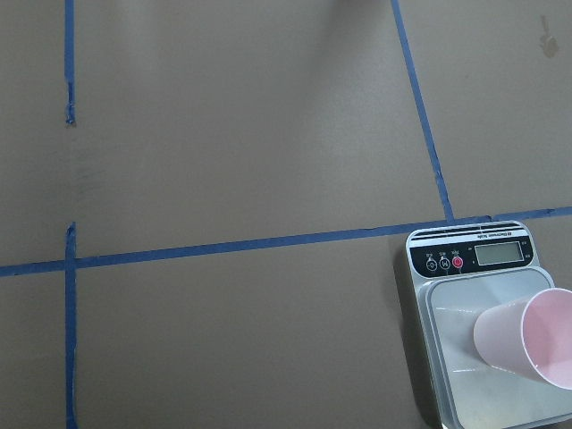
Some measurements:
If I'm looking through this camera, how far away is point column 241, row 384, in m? around 0.392 m
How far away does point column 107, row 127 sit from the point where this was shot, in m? around 0.440 m
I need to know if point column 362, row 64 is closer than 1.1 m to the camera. yep
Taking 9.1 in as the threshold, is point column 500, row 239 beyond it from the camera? yep
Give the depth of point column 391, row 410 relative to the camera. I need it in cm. around 40.4 cm
